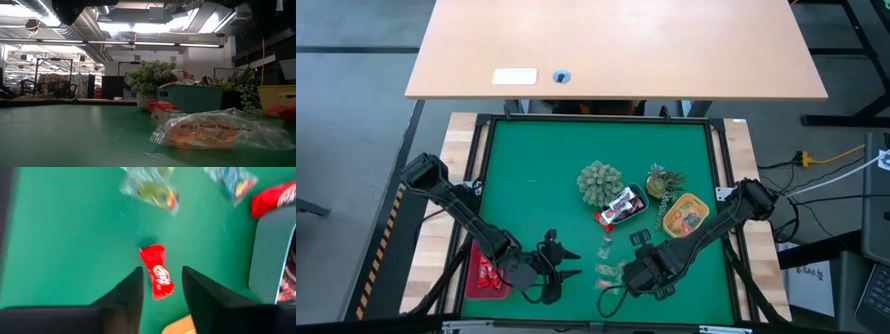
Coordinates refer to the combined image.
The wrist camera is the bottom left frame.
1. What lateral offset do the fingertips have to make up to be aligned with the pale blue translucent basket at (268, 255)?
14.5 cm right
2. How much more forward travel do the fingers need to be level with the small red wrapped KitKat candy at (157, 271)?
Roughly 6.8 cm
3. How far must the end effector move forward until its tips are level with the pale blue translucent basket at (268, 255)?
Roughly 8.1 cm
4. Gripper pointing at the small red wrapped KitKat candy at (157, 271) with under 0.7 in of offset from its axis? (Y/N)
N
